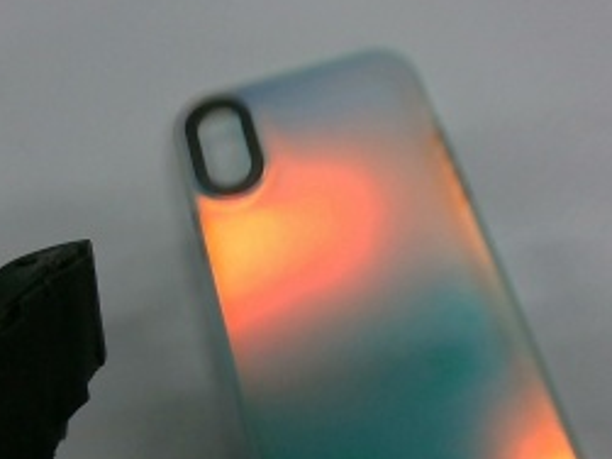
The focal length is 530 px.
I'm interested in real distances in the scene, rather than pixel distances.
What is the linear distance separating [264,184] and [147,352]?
57 millimetres

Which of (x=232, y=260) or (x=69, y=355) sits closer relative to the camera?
(x=69, y=355)

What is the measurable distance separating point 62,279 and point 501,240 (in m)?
0.115

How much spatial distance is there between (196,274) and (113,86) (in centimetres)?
6.9

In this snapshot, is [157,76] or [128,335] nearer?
[128,335]

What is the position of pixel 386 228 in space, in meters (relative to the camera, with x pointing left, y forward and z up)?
(-0.023, 0.150, 0.000)

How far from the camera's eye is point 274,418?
133 mm

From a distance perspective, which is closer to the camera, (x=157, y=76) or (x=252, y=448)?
(x=252, y=448)

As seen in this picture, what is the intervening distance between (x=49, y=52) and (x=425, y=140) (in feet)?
0.411

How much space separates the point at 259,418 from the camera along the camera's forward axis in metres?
0.133

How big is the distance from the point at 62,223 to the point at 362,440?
0.103 m

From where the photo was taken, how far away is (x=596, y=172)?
0.508ft

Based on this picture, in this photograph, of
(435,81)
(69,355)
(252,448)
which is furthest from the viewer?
(435,81)

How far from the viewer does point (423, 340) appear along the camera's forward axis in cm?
13.8

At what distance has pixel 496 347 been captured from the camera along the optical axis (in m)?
0.137

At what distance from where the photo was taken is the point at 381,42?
173 mm

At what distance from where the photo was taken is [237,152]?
0.524 ft

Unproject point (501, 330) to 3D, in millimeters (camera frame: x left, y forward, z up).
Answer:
(-52, 139, -27)

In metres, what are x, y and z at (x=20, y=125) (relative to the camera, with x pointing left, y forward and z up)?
(0.089, 0.166, 0.032)

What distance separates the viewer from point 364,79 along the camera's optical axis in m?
0.168

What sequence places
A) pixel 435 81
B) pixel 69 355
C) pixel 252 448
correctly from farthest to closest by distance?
pixel 435 81 → pixel 252 448 → pixel 69 355

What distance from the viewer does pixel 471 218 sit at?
0.493 ft
